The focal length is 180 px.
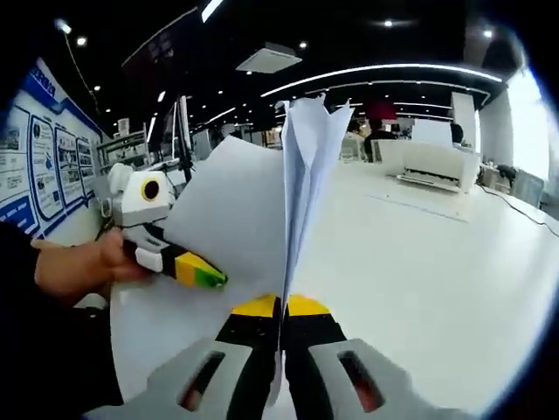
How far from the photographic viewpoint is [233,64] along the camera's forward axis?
8.398 ft

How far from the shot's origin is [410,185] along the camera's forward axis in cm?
50.0

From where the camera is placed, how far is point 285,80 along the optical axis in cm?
396.2

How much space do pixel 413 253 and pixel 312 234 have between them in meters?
0.164

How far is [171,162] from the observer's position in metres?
0.615

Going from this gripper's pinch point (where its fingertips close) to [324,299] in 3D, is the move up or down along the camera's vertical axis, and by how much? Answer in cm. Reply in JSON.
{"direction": "down", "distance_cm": 3.2}

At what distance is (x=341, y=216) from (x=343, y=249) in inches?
4.52

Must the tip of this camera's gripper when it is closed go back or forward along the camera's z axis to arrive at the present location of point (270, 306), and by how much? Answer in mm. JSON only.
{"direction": "back", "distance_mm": 41}

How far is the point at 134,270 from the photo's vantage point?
0.172 meters

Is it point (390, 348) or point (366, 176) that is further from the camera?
point (366, 176)

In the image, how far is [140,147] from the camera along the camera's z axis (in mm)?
3358

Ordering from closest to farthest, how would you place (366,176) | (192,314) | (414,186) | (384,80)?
(192,314) < (414,186) < (366,176) < (384,80)

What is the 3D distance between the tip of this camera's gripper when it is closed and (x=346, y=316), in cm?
6.6

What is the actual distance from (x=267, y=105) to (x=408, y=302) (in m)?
5.495

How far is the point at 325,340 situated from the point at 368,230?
0.847ft

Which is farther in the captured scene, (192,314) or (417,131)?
(417,131)

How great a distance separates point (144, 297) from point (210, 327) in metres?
0.114

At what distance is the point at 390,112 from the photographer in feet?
7.175

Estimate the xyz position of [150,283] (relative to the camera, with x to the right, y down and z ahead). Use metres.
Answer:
(-0.181, 0.098, 0.198)

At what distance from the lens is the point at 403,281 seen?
16.6cm

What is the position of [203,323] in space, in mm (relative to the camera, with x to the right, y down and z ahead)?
(-76, 108, 147)

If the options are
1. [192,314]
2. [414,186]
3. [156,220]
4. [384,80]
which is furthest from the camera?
[384,80]

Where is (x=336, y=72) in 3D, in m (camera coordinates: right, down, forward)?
(1.281, -3.171, 3.111)

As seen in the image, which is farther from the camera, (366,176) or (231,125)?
(231,125)

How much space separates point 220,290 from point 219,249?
66mm

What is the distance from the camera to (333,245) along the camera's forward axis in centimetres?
25.9

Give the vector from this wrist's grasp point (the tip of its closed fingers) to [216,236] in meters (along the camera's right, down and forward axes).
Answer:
(-0.068, -0.034, 0.030)
